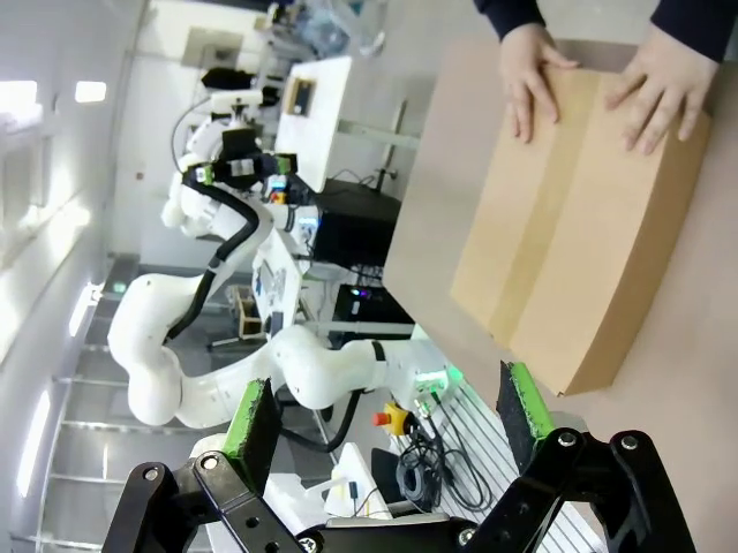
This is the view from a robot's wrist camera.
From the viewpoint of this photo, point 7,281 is 1.96 meters away.
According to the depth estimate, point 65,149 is 2.77 meters from the camera.
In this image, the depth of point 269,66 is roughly 4.72 meters.
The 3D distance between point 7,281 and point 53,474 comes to 1.40 meters.
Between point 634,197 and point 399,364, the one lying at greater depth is point 399,364.
